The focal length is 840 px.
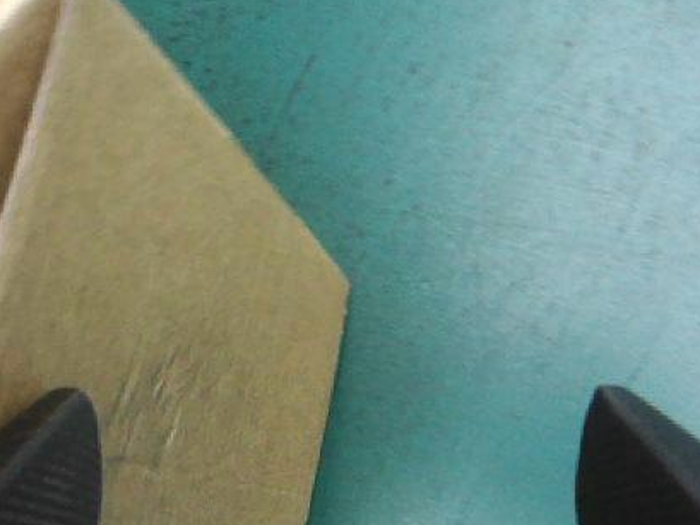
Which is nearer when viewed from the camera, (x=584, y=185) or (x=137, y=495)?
(x=137, y=495)

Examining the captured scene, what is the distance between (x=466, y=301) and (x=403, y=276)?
0.022 meters

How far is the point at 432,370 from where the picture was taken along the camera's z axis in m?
0.276

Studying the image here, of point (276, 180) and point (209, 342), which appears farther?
point (276, 180)

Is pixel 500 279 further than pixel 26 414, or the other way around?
pixel 500 279

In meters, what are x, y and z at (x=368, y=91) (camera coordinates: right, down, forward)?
(0.007, -0.060, 0.292)

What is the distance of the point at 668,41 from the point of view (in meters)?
0.270

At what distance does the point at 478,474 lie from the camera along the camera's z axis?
0.268m

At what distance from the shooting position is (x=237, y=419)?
195mm

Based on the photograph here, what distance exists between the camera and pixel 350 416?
0.280 meters

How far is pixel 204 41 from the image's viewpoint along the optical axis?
310 millimetres

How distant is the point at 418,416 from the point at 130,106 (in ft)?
0.576

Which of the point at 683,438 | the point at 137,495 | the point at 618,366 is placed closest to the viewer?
the point at 683,438

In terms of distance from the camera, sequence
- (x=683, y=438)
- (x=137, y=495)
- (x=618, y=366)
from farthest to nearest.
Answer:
(x=618, y=366) > (x=137, y=495) > (x=683, y=438)

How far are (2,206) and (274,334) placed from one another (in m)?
0.113

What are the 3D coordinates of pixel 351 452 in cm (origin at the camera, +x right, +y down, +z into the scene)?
(0.0, 6.2, 27.9)

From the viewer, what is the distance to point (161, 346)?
14.9 centimetres

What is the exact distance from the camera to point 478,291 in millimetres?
275

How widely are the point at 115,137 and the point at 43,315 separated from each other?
1.09 inches

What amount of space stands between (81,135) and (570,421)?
19.3cm

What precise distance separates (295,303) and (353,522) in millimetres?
89

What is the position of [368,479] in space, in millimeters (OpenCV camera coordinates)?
(6, 70, 276)

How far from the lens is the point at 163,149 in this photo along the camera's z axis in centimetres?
13.7
